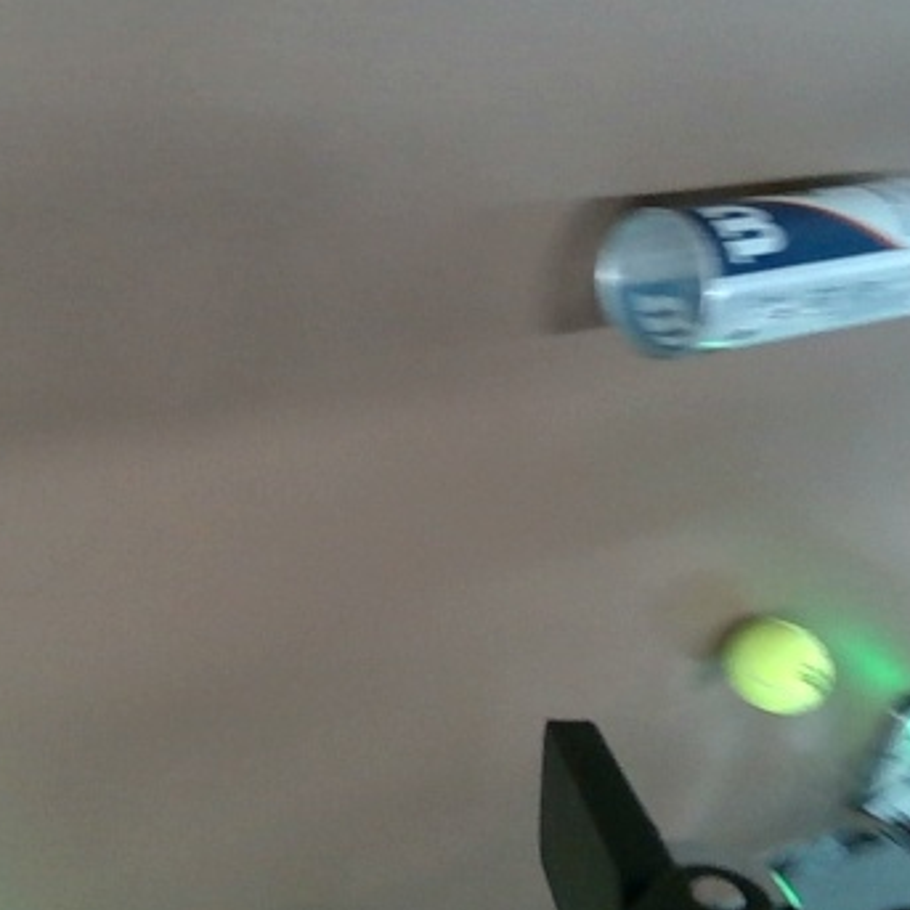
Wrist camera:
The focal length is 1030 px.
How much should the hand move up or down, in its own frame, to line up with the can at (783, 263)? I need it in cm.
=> In the tool frame, the vertical correction needed to align with the can at (783, 263) is 9 cm up.
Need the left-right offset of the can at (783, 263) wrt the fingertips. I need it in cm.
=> For the fingers to line up with the can at (783, 263), the hand should shift 25 cm right.
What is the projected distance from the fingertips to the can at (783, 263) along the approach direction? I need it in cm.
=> The along-axis distance from the fingertips to the can at (783, 263) works out to 35 cm.
